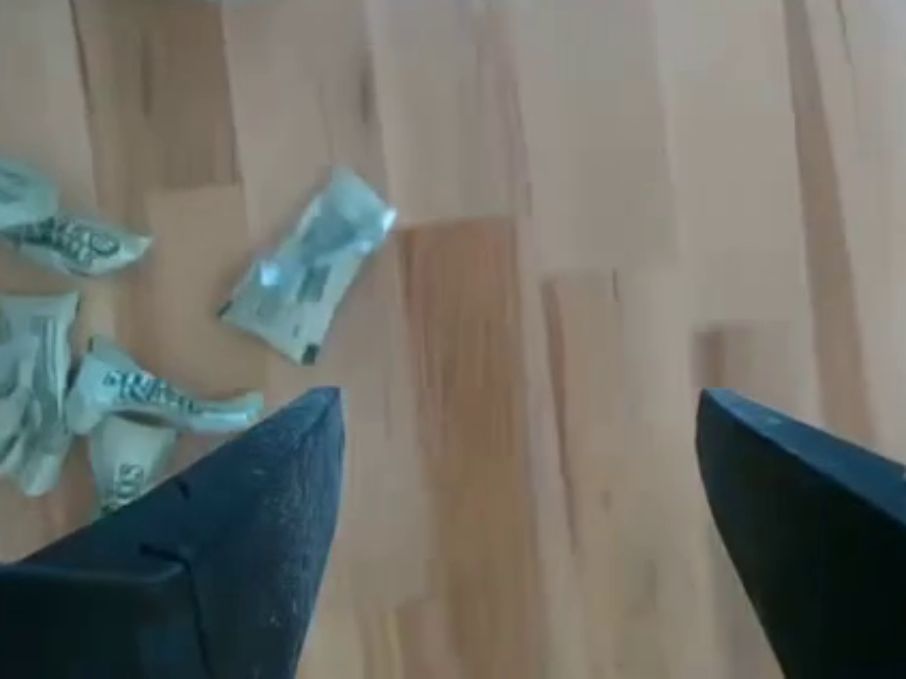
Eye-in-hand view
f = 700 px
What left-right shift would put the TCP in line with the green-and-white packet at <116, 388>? Left 10.9 cm.
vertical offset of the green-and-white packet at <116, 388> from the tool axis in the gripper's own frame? Down 4.0 cm.
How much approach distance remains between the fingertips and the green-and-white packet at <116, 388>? About 8.2 cm.
